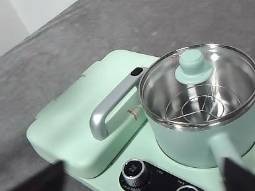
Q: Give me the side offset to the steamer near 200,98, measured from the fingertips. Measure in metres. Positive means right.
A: 0.080
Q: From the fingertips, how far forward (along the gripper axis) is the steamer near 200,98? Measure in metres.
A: 0.281
